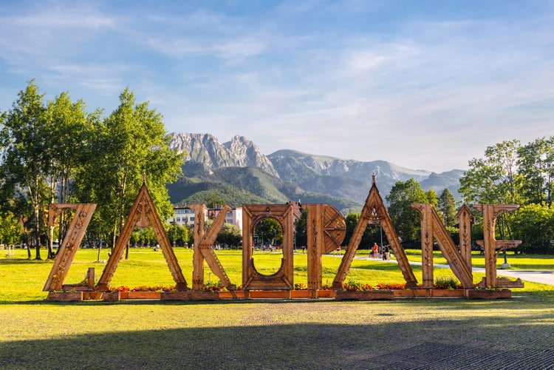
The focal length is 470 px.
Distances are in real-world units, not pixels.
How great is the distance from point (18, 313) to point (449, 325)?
1277cm

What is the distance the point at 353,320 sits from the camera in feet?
43.1

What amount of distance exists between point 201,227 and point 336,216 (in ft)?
17.3

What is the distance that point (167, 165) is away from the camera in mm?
51906

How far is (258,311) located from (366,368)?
7.19 metres

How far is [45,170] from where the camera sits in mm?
50938

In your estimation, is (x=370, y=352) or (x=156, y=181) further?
(x=156, y=181)

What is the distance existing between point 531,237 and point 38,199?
66694 millimetres

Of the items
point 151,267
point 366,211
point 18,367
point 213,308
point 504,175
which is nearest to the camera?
point 18,367

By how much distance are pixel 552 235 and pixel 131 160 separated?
199ft

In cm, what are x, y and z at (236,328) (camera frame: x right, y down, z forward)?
(-105, 367, 1207)

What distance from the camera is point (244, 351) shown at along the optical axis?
941cm

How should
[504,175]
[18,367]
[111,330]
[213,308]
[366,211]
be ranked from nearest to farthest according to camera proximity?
[18,367] → [111,330] → [213,308] → [366,211] → [504,175]

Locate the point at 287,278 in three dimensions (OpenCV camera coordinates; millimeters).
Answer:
(410, 3574, 17969)

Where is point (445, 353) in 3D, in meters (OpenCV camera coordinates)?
(3.32, 3.32, 9.27)

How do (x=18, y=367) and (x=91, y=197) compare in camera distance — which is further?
(x=91, y=197)

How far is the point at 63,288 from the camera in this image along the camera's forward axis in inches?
703

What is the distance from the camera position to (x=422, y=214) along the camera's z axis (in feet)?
61.6

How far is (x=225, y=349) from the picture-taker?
9641mm

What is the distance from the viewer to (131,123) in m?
49.4

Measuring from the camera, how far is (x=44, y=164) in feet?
165

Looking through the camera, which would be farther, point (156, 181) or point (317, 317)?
point (156, 181)

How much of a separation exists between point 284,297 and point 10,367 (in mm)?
11243
